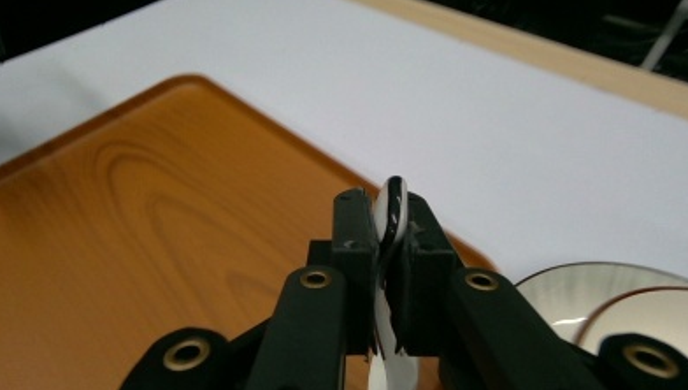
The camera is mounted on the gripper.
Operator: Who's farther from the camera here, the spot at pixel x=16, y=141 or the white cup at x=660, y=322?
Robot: The spot at pixel x=16, y=141
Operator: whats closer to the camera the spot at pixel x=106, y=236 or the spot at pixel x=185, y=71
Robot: The spot at pixel x=106, y=236
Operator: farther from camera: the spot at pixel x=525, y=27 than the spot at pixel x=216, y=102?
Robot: Yes
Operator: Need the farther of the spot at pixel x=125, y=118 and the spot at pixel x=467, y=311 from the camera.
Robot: The spot at pixel x=125, y=118
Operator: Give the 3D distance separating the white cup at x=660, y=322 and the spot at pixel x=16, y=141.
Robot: Approx. 50.9 centimetres
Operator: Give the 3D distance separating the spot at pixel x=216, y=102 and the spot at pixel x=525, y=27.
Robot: Approx. 159.2 centimetres
